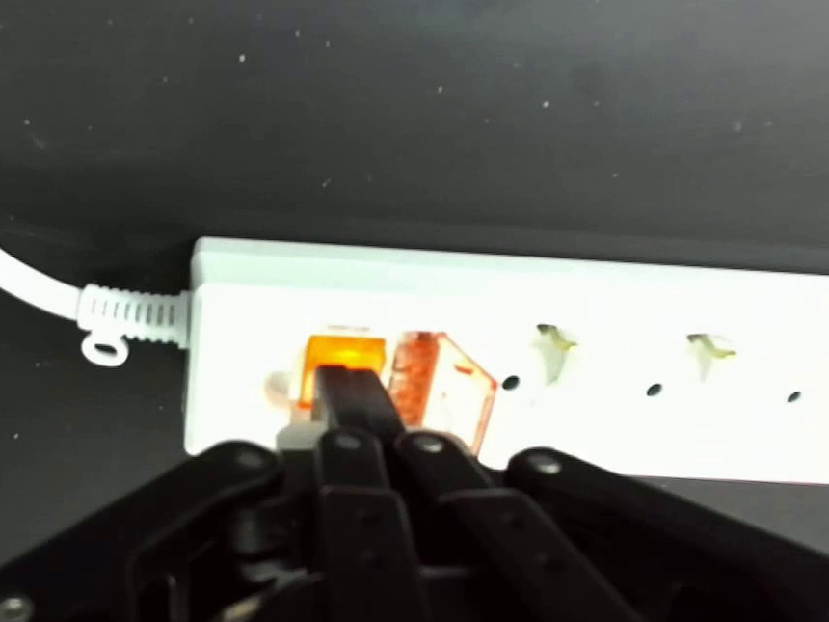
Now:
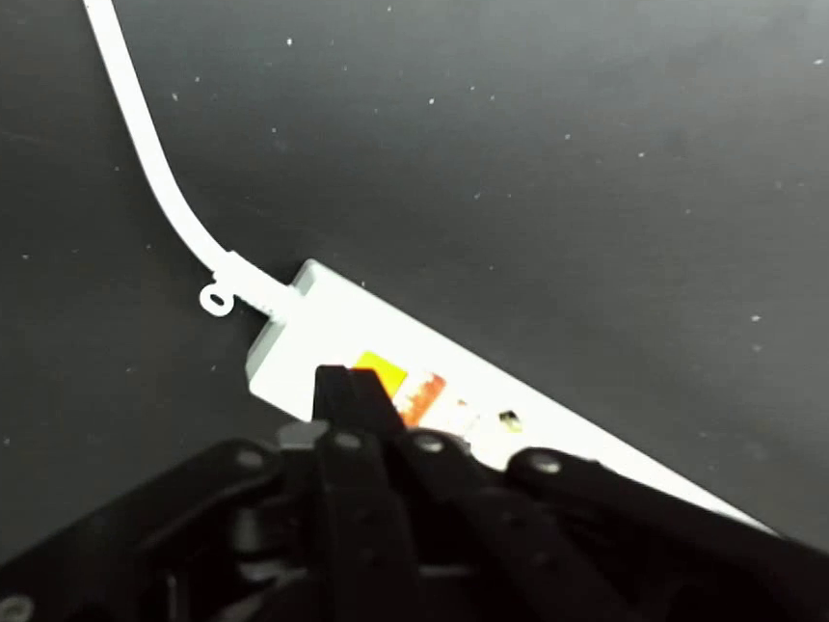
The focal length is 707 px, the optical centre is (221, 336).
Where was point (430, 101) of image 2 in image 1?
[240, 59]
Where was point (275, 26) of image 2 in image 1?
out of view
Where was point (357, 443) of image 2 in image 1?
on the gripper
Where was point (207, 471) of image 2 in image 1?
on the gripper
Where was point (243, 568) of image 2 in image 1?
on the gripper
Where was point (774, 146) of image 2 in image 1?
[732, 74]
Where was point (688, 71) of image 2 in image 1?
out of view
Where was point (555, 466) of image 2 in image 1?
on the gripper
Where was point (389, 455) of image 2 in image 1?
on the gripper
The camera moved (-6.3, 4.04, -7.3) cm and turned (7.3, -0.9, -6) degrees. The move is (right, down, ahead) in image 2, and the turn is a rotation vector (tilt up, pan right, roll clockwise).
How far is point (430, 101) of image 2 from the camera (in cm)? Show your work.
Match in image 1: (240, 59)
Lens distortion: small
Without the rotation = (240, 59) rotated by (-7.3, 0.9, 6) degrees = (273, 162)
Disparity in x = 273 - 430 = -157 px
Pixels from centre = 273 - 221 = 52 px
Depth = (focal length × move right - pixels from centre × move ahead) / disparity = (707 × (-6.3) - 52 × (-7.3)) / (-157) = (-4454.1 - (-379.6)) / (-157) = -4074.5 / (-157) = 26.0 cm
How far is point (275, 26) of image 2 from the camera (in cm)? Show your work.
Match in image 1: out of view, so can't triangulate
Estimated depth ≈ 25.3 cm
